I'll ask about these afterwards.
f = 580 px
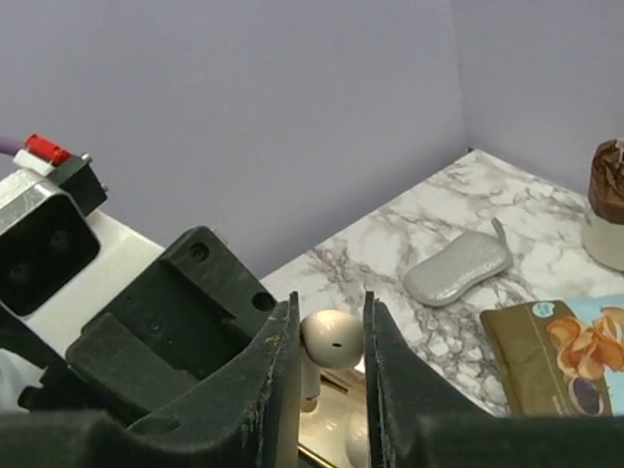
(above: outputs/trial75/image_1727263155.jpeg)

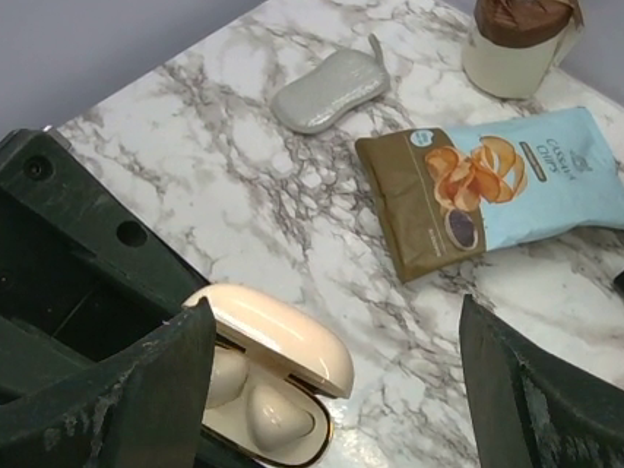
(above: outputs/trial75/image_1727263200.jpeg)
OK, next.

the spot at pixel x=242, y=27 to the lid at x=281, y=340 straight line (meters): 0.753
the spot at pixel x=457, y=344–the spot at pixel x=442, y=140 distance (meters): 0.227
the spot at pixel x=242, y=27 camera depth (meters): 0.828
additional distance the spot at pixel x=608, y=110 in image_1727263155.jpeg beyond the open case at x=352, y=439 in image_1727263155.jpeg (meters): 0.566
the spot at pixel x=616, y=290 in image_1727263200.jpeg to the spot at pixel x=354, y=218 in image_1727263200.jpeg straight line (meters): 0.285
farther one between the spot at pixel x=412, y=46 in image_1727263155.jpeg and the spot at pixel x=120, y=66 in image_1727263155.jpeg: spot at pixel x=412, y=46 in image_1727263155.jpeg
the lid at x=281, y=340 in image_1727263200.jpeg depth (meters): 0.153
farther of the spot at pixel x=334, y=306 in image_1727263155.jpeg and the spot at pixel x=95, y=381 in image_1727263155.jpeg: spot at pixel x=334, y=306 in image_1727263155.jpeg
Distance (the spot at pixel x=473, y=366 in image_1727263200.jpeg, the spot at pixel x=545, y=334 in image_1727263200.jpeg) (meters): 0.465
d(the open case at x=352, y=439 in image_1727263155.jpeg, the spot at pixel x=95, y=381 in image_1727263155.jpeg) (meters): 0.096
